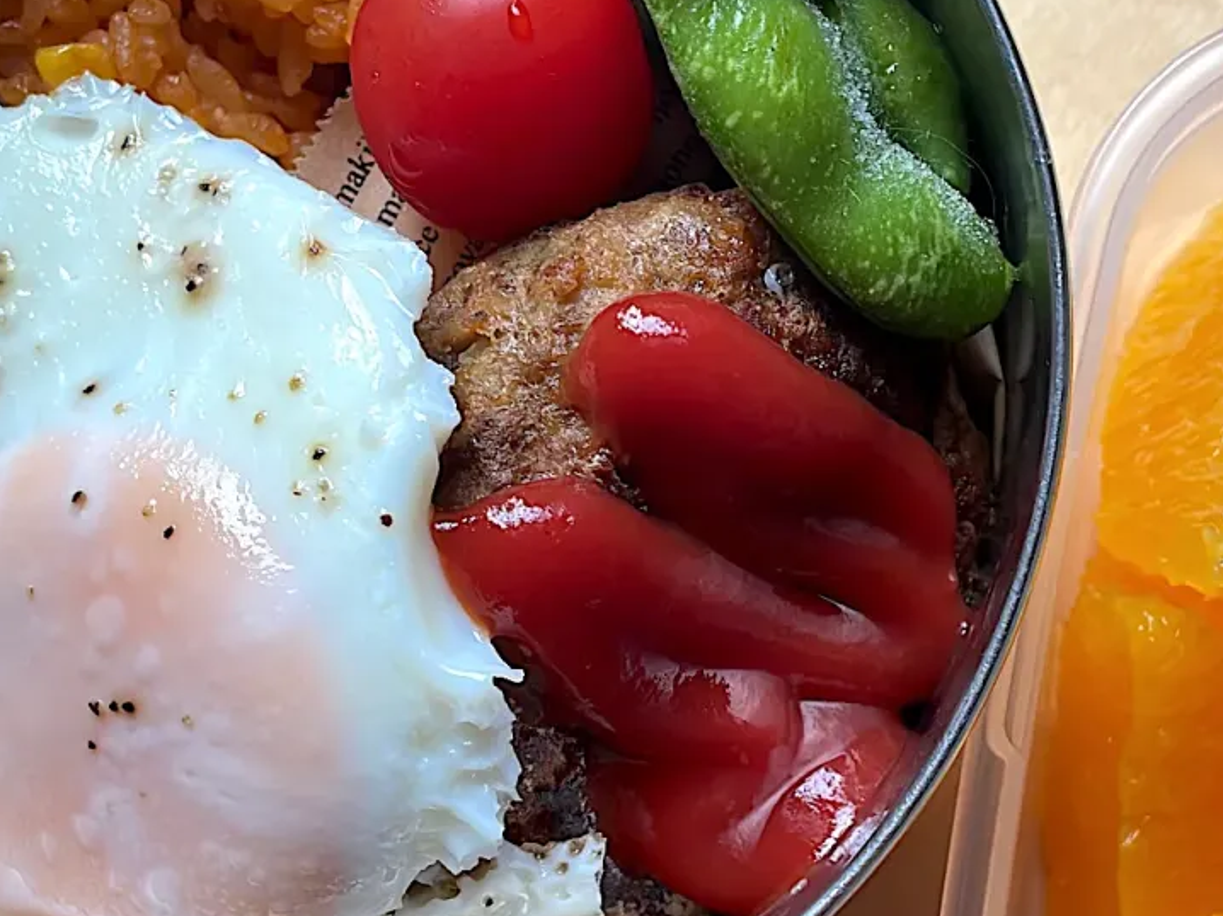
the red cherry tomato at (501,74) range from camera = 23.4 cm.
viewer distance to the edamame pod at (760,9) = 22.7 cm.
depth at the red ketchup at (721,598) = 23.0 cm.
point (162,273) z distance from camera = 23.4 cm.
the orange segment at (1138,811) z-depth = 25.5 cm.
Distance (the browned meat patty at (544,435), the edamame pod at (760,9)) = 3.9 cm.
